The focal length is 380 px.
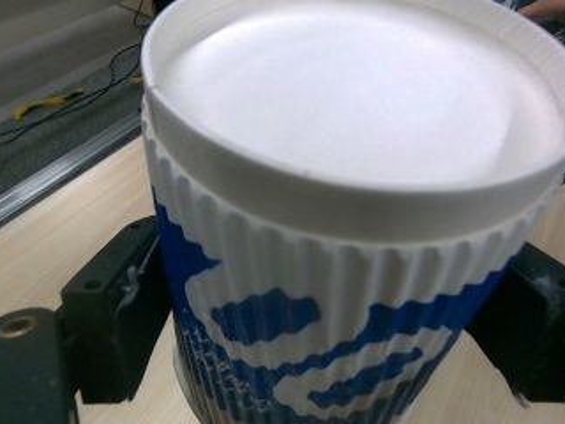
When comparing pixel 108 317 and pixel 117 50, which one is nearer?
pixel 108 317

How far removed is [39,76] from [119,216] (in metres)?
1.610

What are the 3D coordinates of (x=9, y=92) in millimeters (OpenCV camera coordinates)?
(-1143, -499, 1562)

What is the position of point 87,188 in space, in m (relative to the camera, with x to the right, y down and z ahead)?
(-0.247, -0.030, 0.477)

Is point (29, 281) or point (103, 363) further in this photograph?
point (29, 281)

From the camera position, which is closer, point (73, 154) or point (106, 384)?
point (106, 384)

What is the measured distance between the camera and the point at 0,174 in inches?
50.81

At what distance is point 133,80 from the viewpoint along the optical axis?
1721mm

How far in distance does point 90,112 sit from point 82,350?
171.5cm

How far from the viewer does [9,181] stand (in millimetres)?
1276

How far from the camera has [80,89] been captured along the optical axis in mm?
1641

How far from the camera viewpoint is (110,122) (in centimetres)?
151.7

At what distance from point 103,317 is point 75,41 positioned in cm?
219.7

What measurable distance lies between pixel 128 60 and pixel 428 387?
192.0 centimetres

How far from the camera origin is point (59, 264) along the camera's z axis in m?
0.409

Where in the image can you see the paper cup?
(357, 177)

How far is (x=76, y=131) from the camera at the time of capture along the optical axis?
1.466m

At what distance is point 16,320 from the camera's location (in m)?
0.064
